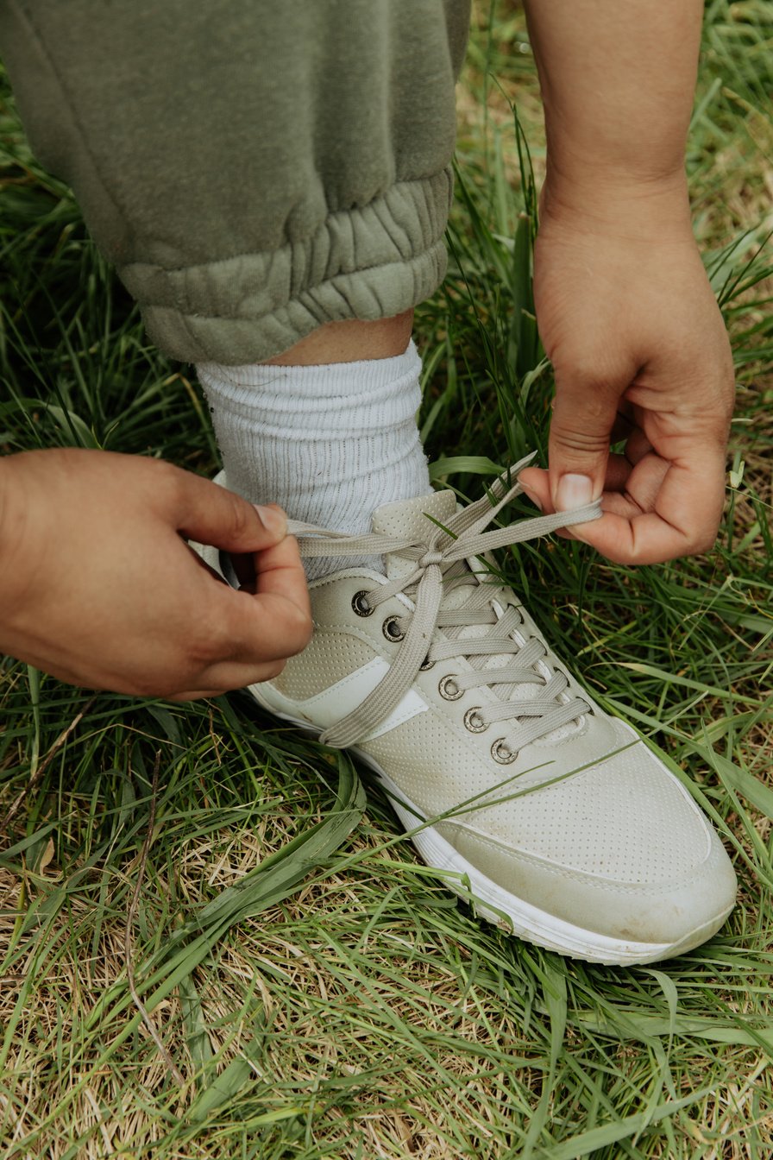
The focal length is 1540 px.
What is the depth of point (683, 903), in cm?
61.5
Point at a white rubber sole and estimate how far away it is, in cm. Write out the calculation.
Location: (503, 898)
Endpoints: (249, 690), (656, 961)
Apparent span = sqrt((656 - 249)**2 + (961 - 690)**2) = 489 px
Real span ~ 20.0 cm
Distance from the camera = focal length * real span / apparent span = 1540 * 20.0 / 489 = 63.0 cm
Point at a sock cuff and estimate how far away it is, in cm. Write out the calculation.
Location: (314, 376)
Endpoints: (201, 381), (418, 371)
Apparent span = sqrt((418 - 201)**2 + (381 - 371)**2) = 217 px
Real span ~ 8.5 cm
Distance from the camera = focal length * real span / apparent span = 1540 * 8.5 / 217 = 60.3 cm
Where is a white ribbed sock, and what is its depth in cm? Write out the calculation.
Location: (321, 440)
Endpoints: (212, 412), (425, 465)
Apparent span = sqrt((425 - 212)**2 + (465 - 412)**2) = 219 px
Real span ~ 8.8 cm
Distance from the camera = focal length * real span / apparent span = 1540 * 8.8 / 219 = 61.9 cm
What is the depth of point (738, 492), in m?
0.761
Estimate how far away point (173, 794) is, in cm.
65.4
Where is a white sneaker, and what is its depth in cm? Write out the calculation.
Location: (497, 741)
Endpoints: (312, 528), (674, 950)
Apparent span = sqrt((674 - 312)**2 + (950 - 528)**2) = 556 px
Real span ~ 23.2 cm
Distance from the camera = focal length * real span / apparent span = 1540 * 23.2 / 556 = 64.3 cm
